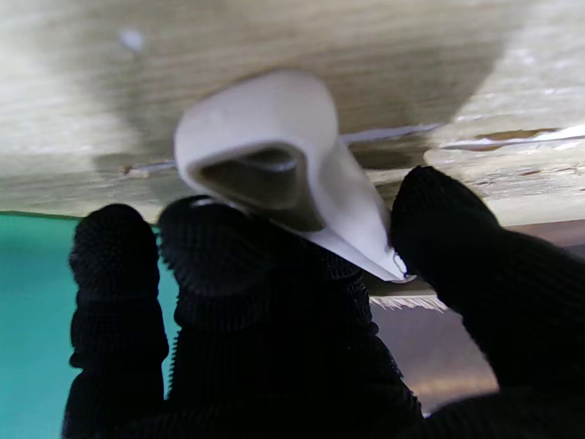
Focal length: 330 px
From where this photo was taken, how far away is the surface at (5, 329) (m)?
That's 0.099 m.

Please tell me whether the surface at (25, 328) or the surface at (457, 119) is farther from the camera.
The farther one is the surface at (25, 328).

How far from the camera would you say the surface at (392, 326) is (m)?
I'd estimate 0.440 m.

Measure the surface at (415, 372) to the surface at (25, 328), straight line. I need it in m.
I'd say 0.433 m.

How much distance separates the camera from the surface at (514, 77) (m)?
It's roughly 0.051 m from the lens.

